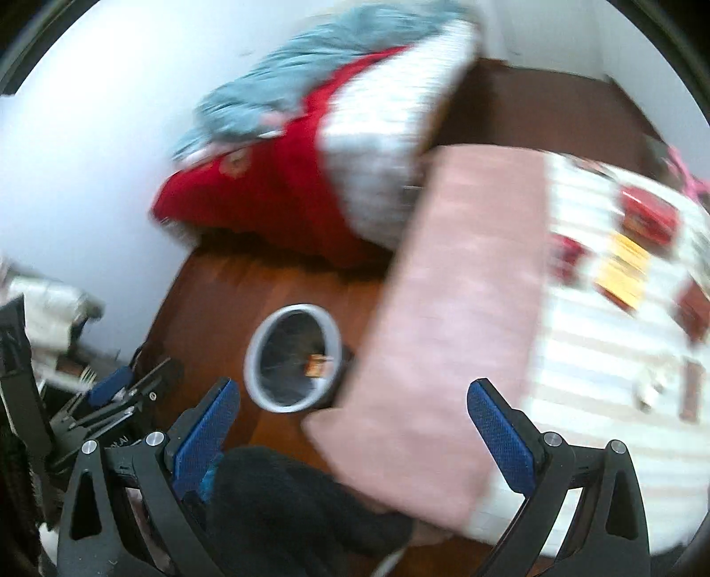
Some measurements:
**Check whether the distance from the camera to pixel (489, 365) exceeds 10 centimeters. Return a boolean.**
true

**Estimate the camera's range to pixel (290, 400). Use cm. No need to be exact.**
63 centimeters from the camera.

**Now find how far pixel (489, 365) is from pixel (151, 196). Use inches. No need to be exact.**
The distance is about 72 inches.

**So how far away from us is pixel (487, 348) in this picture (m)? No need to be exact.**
I'd say 0.26 meters.

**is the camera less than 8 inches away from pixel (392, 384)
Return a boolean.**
false

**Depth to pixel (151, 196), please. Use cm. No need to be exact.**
Roughly 124 centimeters.

